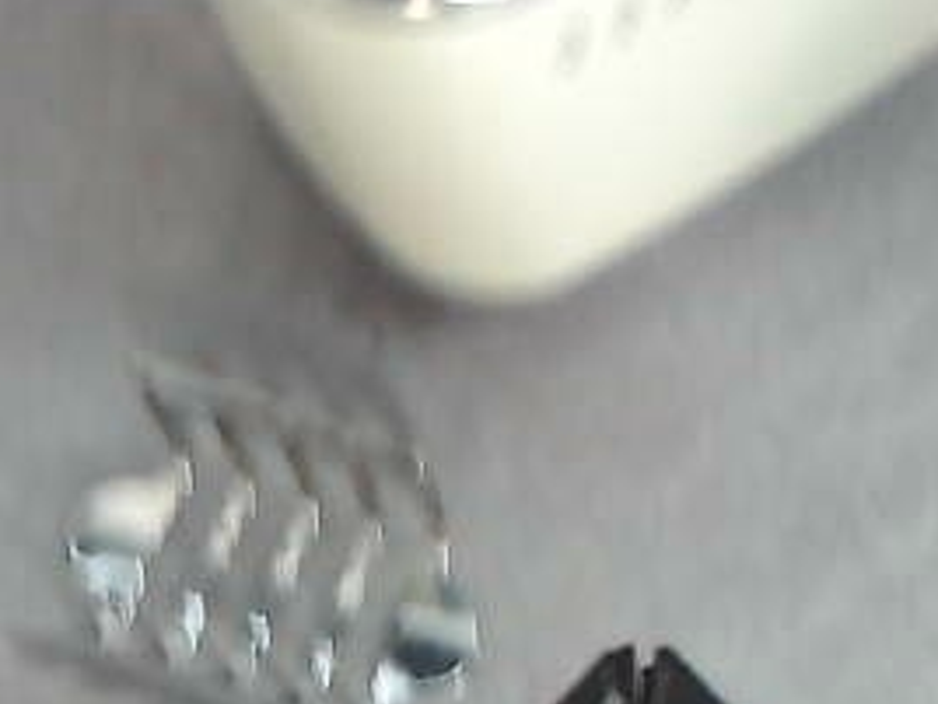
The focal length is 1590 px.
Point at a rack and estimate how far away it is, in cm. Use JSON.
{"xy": [260, 593], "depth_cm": 43.9}
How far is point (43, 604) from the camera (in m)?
0.439
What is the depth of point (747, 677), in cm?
42.9
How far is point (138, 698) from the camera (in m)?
0.430
